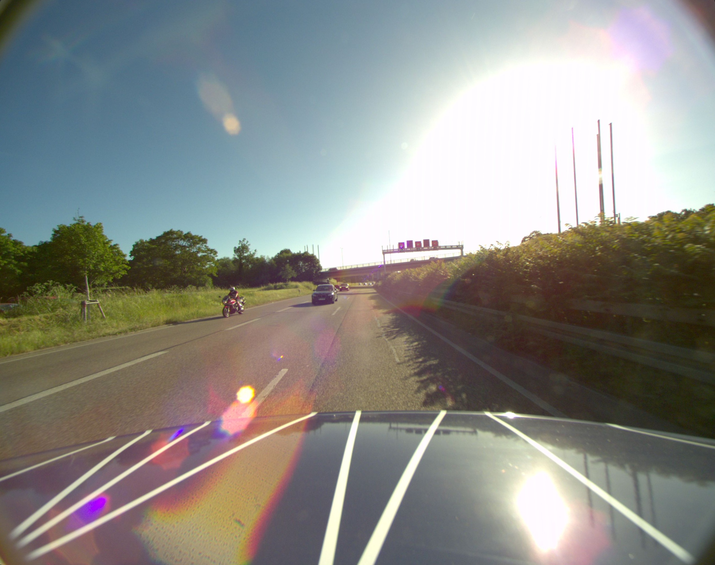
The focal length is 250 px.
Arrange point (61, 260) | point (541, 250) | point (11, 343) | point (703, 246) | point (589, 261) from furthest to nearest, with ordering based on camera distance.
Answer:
1. point (61, 260)
2. point (11, 343)
3. point (541, 250)
4. point (589, 261)
5. point (703, 246)

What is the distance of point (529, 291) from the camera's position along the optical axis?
5.57 metres

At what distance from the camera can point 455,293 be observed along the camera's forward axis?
8787mm

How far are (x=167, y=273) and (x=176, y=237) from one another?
830cm

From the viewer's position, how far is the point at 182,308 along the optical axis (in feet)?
54.6

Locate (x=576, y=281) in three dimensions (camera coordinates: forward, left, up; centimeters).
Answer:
(443, -385, 7)

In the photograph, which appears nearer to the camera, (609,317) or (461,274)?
(609,317)

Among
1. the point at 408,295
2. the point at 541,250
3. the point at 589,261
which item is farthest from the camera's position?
the point at 408,295

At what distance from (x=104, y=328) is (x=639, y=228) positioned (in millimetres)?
16260

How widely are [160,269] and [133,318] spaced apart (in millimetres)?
62300

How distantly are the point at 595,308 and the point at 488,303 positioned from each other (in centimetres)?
256

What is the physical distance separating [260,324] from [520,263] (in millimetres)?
9870

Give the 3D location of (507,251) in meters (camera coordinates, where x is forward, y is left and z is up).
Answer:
(7.17, -4.25, 0.96)

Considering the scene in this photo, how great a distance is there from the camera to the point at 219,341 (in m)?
7.90

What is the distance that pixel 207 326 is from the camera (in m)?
11.4

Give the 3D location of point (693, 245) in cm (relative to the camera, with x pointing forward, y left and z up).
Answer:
(341, -453, 54)

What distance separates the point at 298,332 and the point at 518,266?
7.06 meters

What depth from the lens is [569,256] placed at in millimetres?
4696

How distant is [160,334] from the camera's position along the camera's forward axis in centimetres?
978

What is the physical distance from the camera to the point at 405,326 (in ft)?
31.2

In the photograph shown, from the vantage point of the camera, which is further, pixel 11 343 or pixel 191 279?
pixel 191 279

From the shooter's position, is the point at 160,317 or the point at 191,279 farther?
the point at 191,279

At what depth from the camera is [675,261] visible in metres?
2.98
